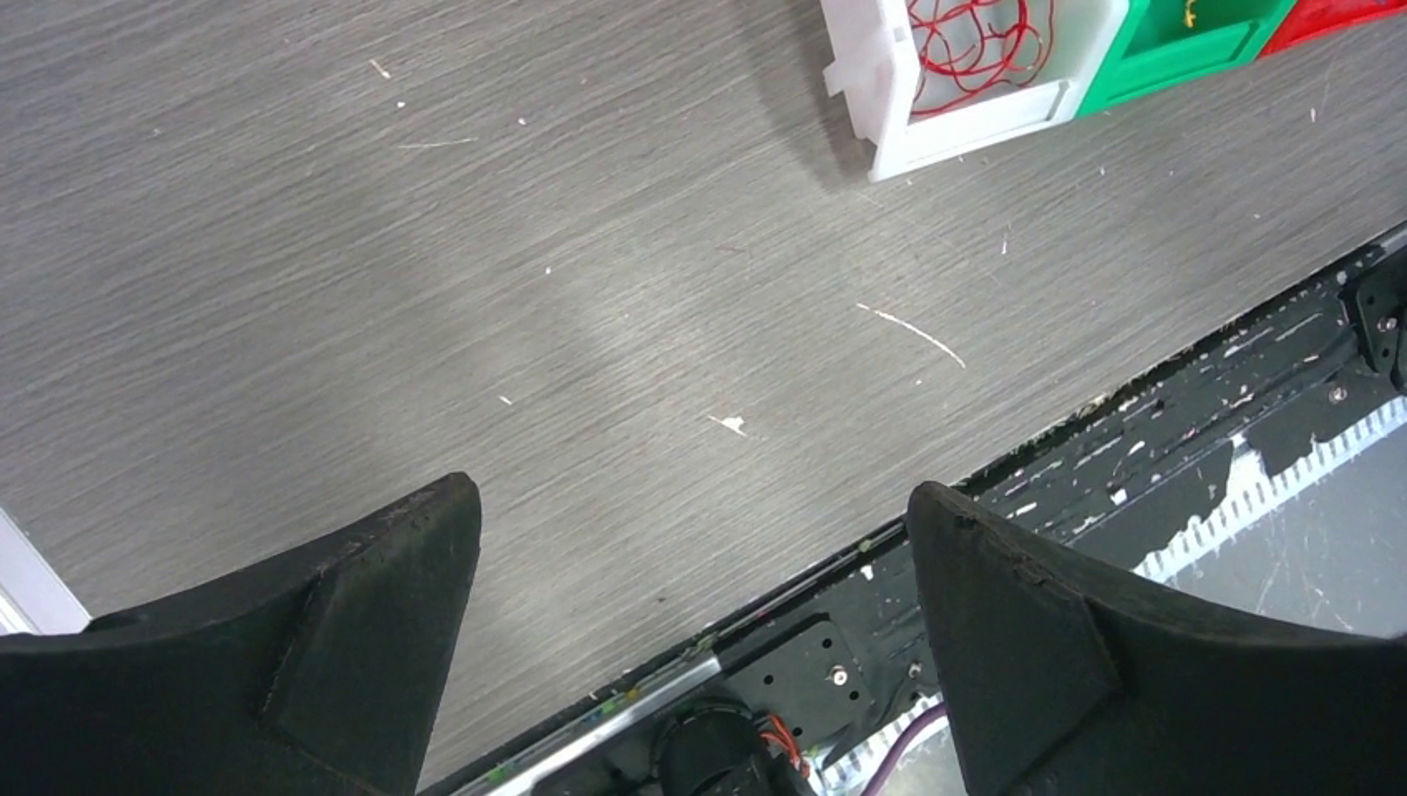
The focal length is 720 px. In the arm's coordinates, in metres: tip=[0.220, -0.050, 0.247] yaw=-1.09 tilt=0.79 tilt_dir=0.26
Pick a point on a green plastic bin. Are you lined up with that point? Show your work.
Green plastic bin: at (1165, 53)
Spot straight below the gripper: (604, 391)
Gap right in the picture ≈ 0.292 m
Gap up in the picture ≈ 0.176 m
Picture right, in the arm's axes = (cos(yaw), sin(yaw)) = (cos(-1.09), sin(-1.09)) = (0.462, -0.887)
Picture up, in the arm's axes = (-sin(yaw), cos(yaw)) = (0.887, 0.462)
Move = gap right · picture right + gap up · picture up = 0.292 · (0.462, -0.887) + 0.176 · (0.887, 0.462) = (0.291, -0.178) m
New position = tip + move = (0.220, -0.050) + (0.291, -0.178) = (0.511, -0.228) m
Distance to move = √(0.291² + (-0.178)²) = 0.341 m
Lined up (within 0.02 m)? 0.341 ≥ 0.02, so no
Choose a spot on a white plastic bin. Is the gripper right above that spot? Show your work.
White plastic bin: at (876, 70)
Spot straight below the gripper: (604, 391)
Gap right in the picture ≈ 0.124 m
Gap up in the picture ≈ 0.151 m
Picture right, in the arm's axes = (cos(yaw), sin(yaw)) = (cos(-1.09), sin(-1.09)) = (0.462, -0.887)
Picture up, in the arm's axes = (-sin(yaw), cos(yaw)) = (0.887, 0.462)
Move = gap right · picture right + gap up · picture up = 0.124 · (0.462, -0.887) + 0.151 · (0.887, 0.462) = (0.191, -0.040) m
New position = tip + move = (0.220, -0.050) + (0.191, -0.040) = (0.411, -0.090) m
Distance to move = √(0.191² + (-0.040)²) = 0.195 m
Lined up (within 0.02 m)? 0.195 ≥ 0.02, so no
